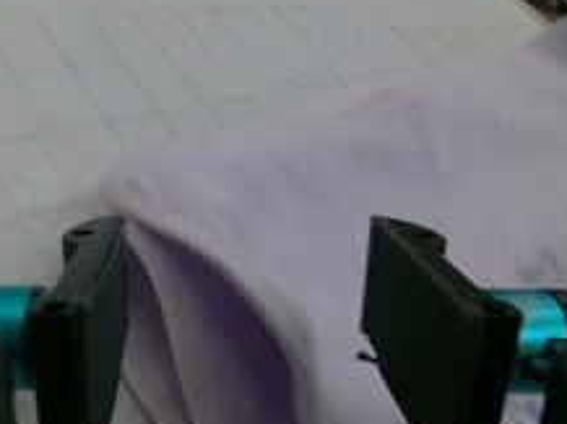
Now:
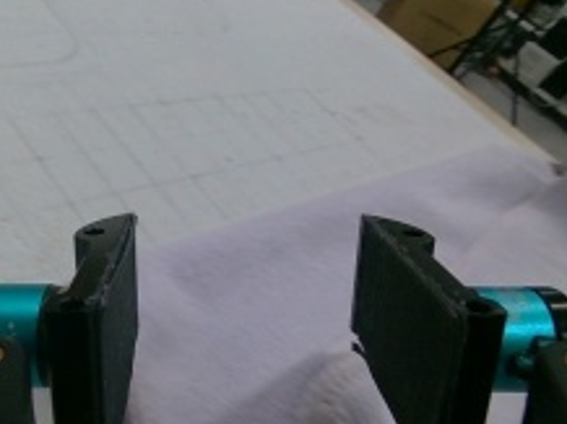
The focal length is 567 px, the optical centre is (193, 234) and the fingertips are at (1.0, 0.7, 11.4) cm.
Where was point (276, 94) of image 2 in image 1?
[341, 9]
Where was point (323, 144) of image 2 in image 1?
[392, 68]
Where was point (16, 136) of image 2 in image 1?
[45, 40]
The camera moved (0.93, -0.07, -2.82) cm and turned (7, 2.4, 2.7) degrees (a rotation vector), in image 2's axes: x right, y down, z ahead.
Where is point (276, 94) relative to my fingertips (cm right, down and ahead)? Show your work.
Match in image 1: (341, 9)
Lens distortion: small
Corrected for the turn = (341, 9) rotated by (-7, -2.4, -2.7) degrees = (302, 82)
Disparity in x = 302 - 276 = 26 px
Pixels from centre = 302 - 193 = 109 px
Depth = (focal length · move right - pixels from centre · move ahead) / disparity = (567 · 0.93 - 109 · (-2.82)) / 26 = (527.31 - (-307.38)) / 26 = 834.69 / 26 = 32.1 cm
Right of the camera = (x - centre x) · depth / focal length = (276 - 193) · 32.1 / 567 = 4.7 cm
Down from the camera = (y - centre y) · depth / focal length = (94 - 234) · 32.1 / 567 = -7.9 cm
Offset = (right, down, depth) - fingertips = (4.7, -7.9, 32.1) - (1.0, 0.7, 11.4) = (3.7, -8.6, 20.7) cm
If I closed now, would that point be between the fingertips? no
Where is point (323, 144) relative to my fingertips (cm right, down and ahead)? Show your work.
Match in image 1: (392, 68)
Lens distortion: small
Corrected for the turn = (392, 68) rotated by (-7, -2.4, -2.7) degrees = (354, 134)
Disparity in x = 354 - 323 = 31 px
Pixels from centre = 354 - 193 = 161 px
Depth = (focal length · move right - pixels from centre · move ahead) / disparity = (567 · 0.93 - 161 · (-2.82)) / 31 = (527.31 - (-454.02)) / 31 = 981.33 / 31 = 31.7 cm
Right of the camera = (x - centre x) · depth / focal length = (323 - 193) · 31.7 / 567 = 7.3 cm
Down from the camera = (y - centre y) · depth / focal length = (144 - 234) · 31.7 / 567 = -5.0 cm
Offset = (right, down, depth) - fingertips = (7.3, -5.0, 31.7) - (1.0, 0.7, 11.4) = (6.3, -5.7, 20.3) cm
If I closed now, would that point be between the fingertips? no
